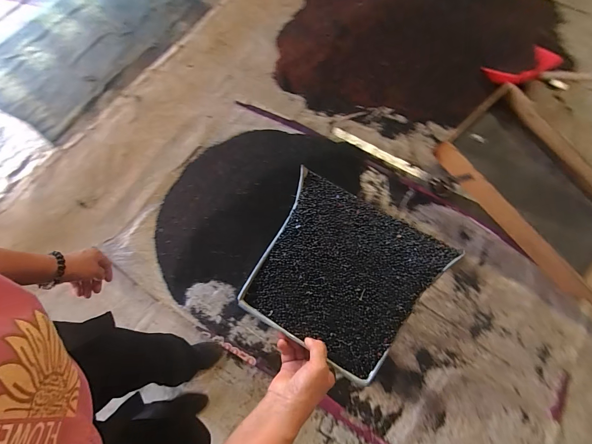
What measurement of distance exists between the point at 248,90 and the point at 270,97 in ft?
0.367

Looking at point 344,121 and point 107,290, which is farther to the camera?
point 344,121

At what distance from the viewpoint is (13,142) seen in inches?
53.72

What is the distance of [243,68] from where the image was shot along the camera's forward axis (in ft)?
5.291

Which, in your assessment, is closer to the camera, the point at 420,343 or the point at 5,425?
the point at 5,425

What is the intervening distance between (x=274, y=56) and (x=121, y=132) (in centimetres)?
84.9

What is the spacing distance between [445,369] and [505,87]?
3.824 feet

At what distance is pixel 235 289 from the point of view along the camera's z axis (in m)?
1.229

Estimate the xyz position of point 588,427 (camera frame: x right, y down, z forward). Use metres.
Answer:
(1.028, 0.721, 1.083)

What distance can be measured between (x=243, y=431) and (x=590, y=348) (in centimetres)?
146.2

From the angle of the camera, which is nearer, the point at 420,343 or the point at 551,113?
the point at 420,343

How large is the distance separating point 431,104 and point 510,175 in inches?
19.78

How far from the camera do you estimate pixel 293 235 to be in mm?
454

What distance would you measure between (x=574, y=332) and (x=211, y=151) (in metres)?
1.673

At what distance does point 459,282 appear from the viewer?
127.4 centimetres

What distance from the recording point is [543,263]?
125.8 cm

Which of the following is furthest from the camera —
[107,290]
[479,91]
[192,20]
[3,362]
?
[192,20]

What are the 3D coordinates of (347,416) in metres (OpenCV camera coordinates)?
(0.179, 0.675, 1.072)

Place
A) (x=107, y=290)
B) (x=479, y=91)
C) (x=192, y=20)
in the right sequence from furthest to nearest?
(x=192, y=20) → (x=479, y=91) → (x=107, y=290)

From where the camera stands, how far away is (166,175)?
137.6 centimetres

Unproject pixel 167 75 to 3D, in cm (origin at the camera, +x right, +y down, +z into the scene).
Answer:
(-65.4, -74.5, 156.7)

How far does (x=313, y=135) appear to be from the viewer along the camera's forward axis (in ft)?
4.886

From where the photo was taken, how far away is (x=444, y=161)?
4.248 ft
